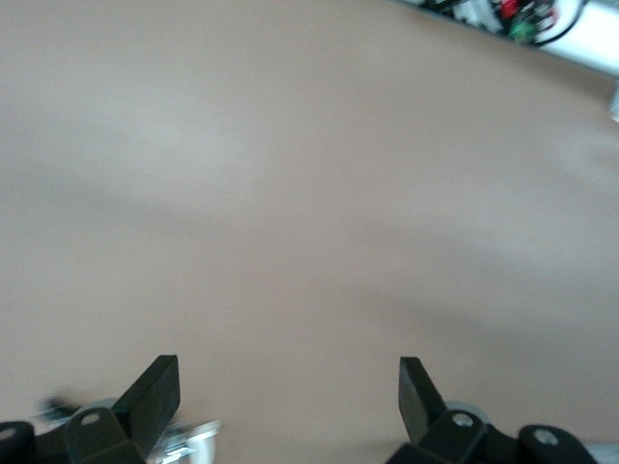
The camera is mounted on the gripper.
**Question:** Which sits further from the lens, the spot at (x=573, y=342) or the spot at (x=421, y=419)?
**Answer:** The spot at (x=573, y=342)

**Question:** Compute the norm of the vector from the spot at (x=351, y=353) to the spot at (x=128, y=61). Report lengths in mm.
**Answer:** 461 mm

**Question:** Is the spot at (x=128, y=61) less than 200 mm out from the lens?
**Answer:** Nope

